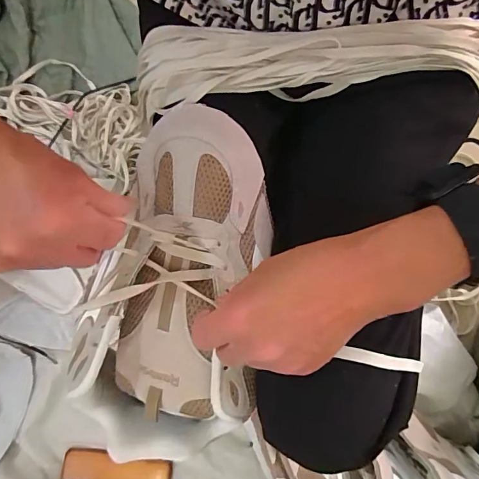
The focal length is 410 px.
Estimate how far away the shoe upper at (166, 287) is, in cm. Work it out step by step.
Edges: (189, 103), (153, 430)
Real span: about 25.2 cm
Span in the image = sqrt((189 - 153)^2 + (430 - 103)^2) = 329 px
Depth = focal length * real span / span in the image = 410 * 25.2 / 329 = 31.4 cm
